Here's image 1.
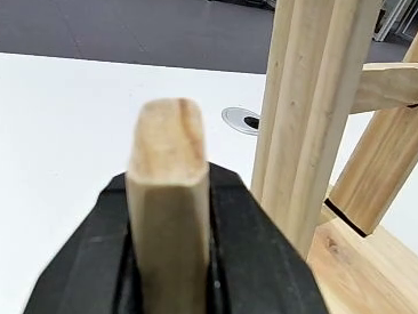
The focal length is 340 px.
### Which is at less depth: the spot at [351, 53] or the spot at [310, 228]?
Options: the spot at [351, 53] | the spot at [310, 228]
the spot at [351, 53]

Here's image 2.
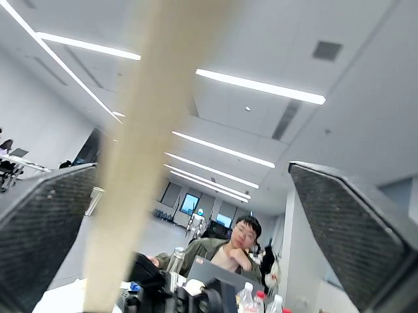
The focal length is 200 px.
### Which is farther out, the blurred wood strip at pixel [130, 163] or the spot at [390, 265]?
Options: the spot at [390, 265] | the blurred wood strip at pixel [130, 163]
the blurred wood strip at pixel [130, 163]

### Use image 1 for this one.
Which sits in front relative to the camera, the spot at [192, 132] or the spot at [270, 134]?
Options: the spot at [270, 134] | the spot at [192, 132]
the spot at [192, 132]

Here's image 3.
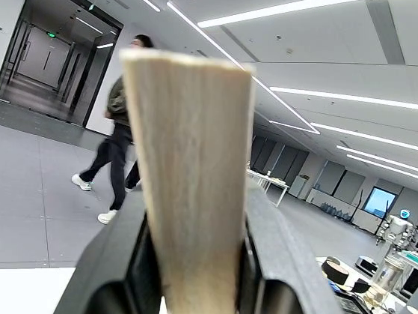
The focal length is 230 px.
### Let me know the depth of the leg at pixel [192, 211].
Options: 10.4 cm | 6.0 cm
6.0 cm

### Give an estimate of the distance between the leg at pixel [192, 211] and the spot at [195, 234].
0.7 cm

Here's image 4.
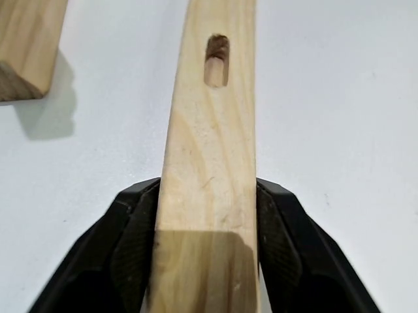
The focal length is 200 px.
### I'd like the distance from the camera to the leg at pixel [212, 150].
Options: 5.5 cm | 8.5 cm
8.5 cm

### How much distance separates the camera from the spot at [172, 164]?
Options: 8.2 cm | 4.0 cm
8.2 cm

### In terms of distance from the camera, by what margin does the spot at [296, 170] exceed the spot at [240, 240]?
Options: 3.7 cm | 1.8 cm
3.7 cm

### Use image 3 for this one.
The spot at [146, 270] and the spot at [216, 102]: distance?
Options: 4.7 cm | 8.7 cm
4.7 cm

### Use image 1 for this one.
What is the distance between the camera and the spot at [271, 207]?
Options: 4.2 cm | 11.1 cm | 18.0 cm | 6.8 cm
18.0 cm

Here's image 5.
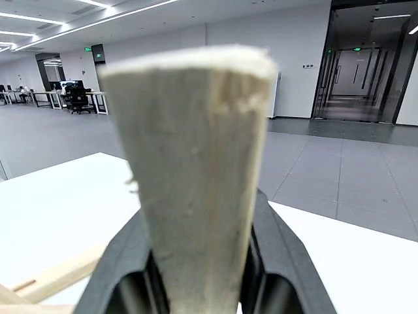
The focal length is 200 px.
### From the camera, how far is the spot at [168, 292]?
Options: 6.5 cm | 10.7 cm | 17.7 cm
6.5 cm

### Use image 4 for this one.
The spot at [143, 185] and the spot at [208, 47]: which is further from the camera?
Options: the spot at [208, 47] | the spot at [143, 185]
the spot at [208, 47]

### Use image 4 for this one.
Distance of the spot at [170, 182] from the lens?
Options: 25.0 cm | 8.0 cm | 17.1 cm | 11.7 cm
8.0 cm

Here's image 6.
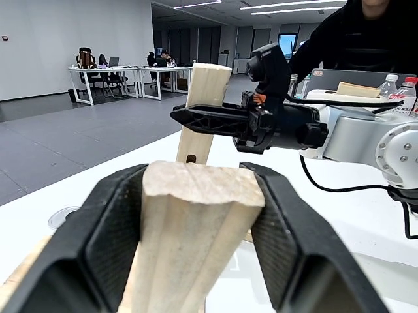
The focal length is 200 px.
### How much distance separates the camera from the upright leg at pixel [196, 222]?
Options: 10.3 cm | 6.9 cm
6.9 cm

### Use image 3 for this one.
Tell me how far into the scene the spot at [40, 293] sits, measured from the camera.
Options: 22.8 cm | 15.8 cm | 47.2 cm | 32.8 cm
32.8 cm

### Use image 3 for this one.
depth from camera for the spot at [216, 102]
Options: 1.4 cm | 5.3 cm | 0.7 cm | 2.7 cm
5.3 cm

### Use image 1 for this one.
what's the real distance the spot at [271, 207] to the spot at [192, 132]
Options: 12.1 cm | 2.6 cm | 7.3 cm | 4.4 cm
12.1 cm

